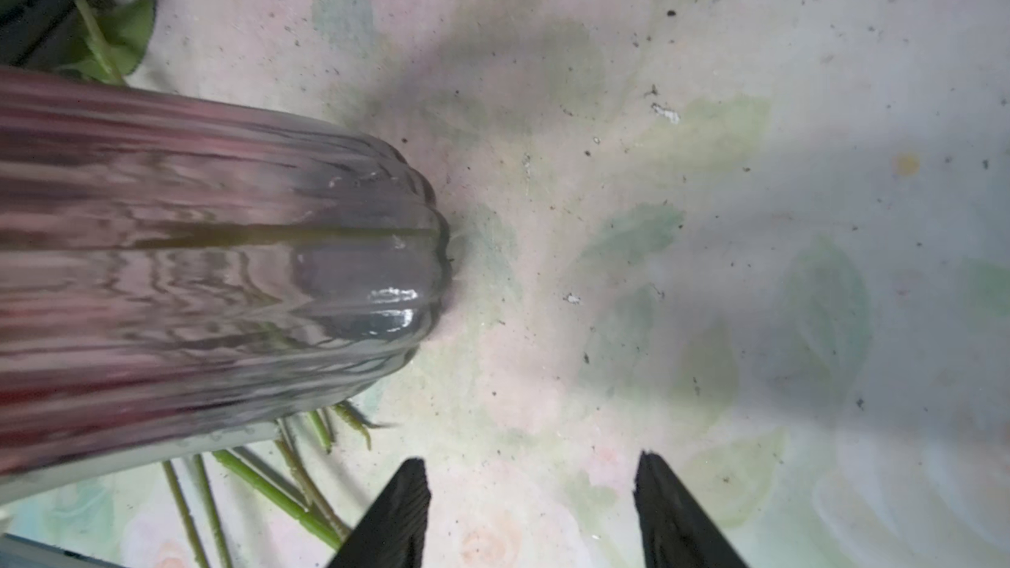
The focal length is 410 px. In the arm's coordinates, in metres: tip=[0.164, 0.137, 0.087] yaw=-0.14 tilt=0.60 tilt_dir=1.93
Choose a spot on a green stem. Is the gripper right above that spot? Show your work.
Green stem: at (197, 549)
Going straight down, the gripper lands at: (581, 384)
Offset right in the picture ≈ -0.197 m
Offset up in the picture ≈ -0.090 m
Picture right, in the arm's axes = (cos(yaw), sin(yaw)) = (cos(-0.14), sin(-0.14)) = (0.990, -0.140)
Picture up, in the arm's axes = (-sin(yaw), cos(yaw)) = (0.140, 0.990)
Move = offset right × picture right + offset up × picture up = -0.197 × (0.990, -0.140) + (-0.090) × (0.140, 0.990) = (-0.208, -0.062) m
Goal = tip + move = (0.164, 0.137) + (-0.208, -0.062) = (-0.044, 0.075) m
Length of the move = √((-0.208)² + (-0.062)²) = 0.217 m
Lined up (within 0.02 m)? 0.217 ≥ 0.02, so no
